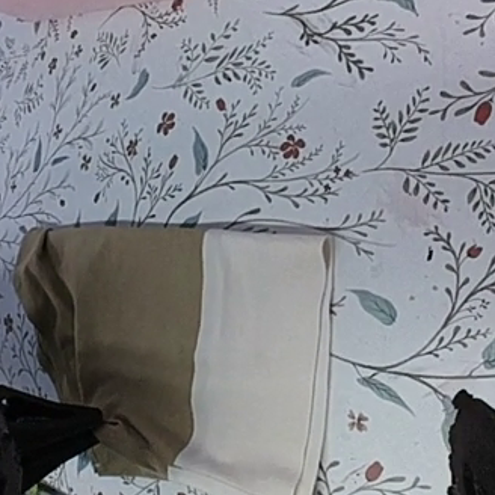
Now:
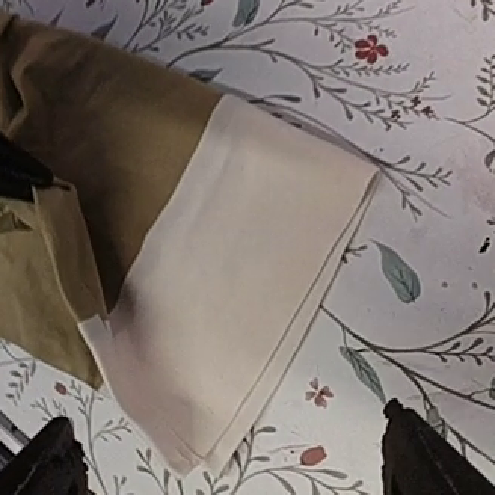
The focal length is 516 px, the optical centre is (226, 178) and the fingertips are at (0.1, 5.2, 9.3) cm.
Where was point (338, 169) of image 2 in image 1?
[301, 251]
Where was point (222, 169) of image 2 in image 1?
[224, 289]
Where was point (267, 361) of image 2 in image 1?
[310, 413]
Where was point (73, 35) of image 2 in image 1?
[92, 230]
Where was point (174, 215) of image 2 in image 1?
[206, 337]
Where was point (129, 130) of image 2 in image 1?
[153, 287]
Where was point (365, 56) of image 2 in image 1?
[291, 154]
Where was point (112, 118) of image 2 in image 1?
[139, 282]
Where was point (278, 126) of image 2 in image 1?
[250, 238]
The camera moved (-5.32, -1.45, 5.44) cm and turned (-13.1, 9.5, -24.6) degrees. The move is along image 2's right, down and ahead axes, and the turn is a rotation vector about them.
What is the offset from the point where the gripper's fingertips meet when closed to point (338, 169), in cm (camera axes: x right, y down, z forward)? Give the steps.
Same point in image 1: (301, 251)
Lens distortion: small
Without the rotation = (301, 251) rotated by (13.1, -9.5, 24.6) degrees = (205, 142)
Disparity in x = 205 - 338 = -133 px
Pixels from centre = 205 - 226 = -21 px
Depth = (focal length · move right - pixels from centre · move ahead) / disparity = (516 · (-5.32) - (-21) · 5.44) / (-133) = (-2745.12 - (-114.24)) / (-133) = -2630.88 / (-133) = 19.8 cm
Right of the camera = (x - centre x) · depth / focal length = (338 - 226) · 19.8 / 516 = 4.3 cm
Down from the camera = (y - centre y) · depth / focal length = (169 - 178) · 19.8 / 516 = -0.3 cm
Offset = (right, down, depth) - fingertips = (4.3, -0.3, 19.8) - (0.1, 5.2, 9.3) = (4.2, -5.5, 10.5) cm
Between the fingers? no
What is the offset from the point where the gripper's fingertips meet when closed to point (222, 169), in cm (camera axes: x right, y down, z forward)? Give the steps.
Same point in image 1: (224, 289)
Lens distortion: small
Without the rotation = (224, 289) rotated by (13.1, -9.5, 24.6) degrees = (119, 145)
Disparity in x = 119 - 222 = -103 px
Pixels from centre = 119 - 226 = -107 px
Depth = (focal length · move right - pixels from centre · move ahead) / disparity = (516 · (-5.32) - (-107) · 5.44) / (-103) = (-2745.12 - (-582.08)) / (-103) = -2163.04 / (-103) = 21.0 cm
Right of the camera = (x - centre x) · depth / focal length = (222 - 226) · 21.0 / 516 = -0.2 cm
Down from the camera = (y - centre y) · depth / focal length = (169 - 178) · 21.0 / 516 = -0.4 cm
Offset = (right, down, depth) - fingertips = (-0.2, -0.4, 21.0) - (0.1, 5.2, 9.3) = (-0.3, -5.6, 11.7) cm
Between the fingers? no
